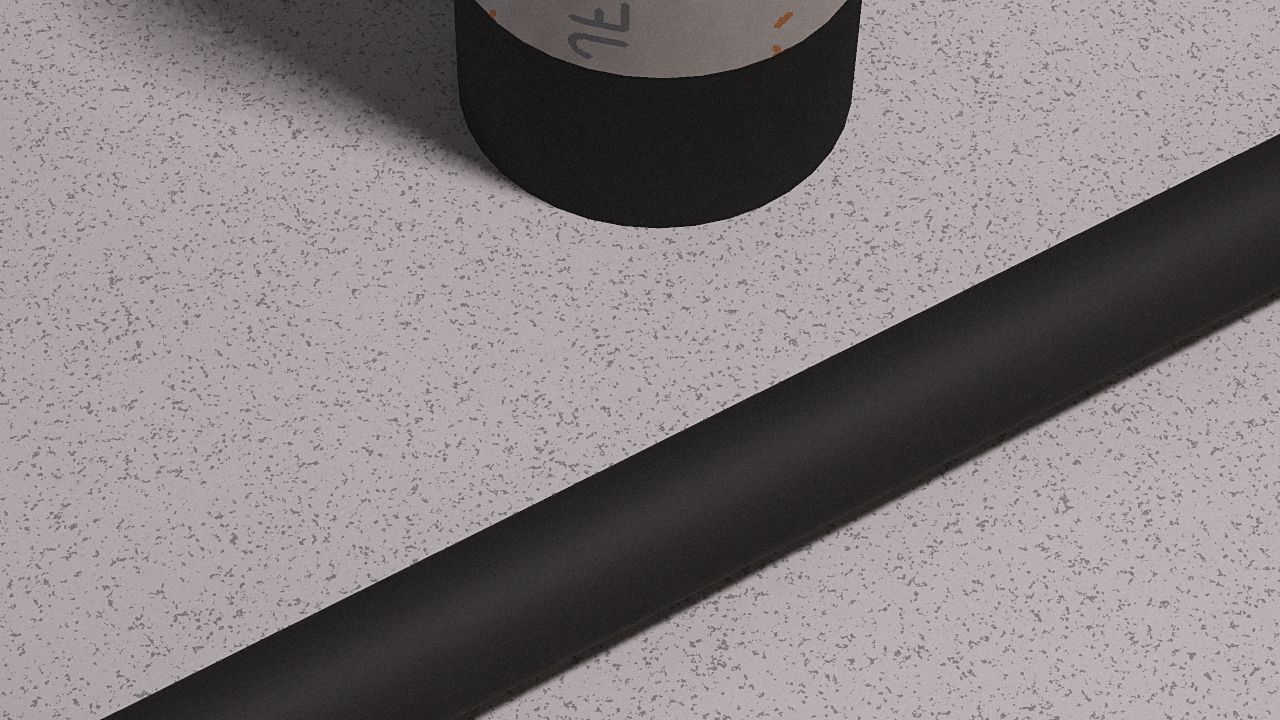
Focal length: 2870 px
### Camera-to-pixel <820, 553> range? I need it in m. Number only.
0.485

### Measure pixel <1170, 199> to pixel <10, 618>, straight line. I need it in m. Number only.
0.212

### Please report the distance between the lens and pixel <399, 176>. I need it in m. Number only.
0.536

### Kindly provide the distance between pixel <820, 553> and pixel <344, 81>. I need it in m. Number only.
0.139

### How far is pixel <1032, 551> to pixel <399, 176>? I need it in m. Number only.
0.139

### From the camera's viewpoint, is pixel <10, 618> closer in than pixel <344, 81>? Write 1 for yes and 0 for no.
1

### please estimate depth for pixel <1170, 199>
I need it in m. Number only.
0.503

### Quick one: depth of pixel <1088, 415>? I need it in m. Number only.
0.503

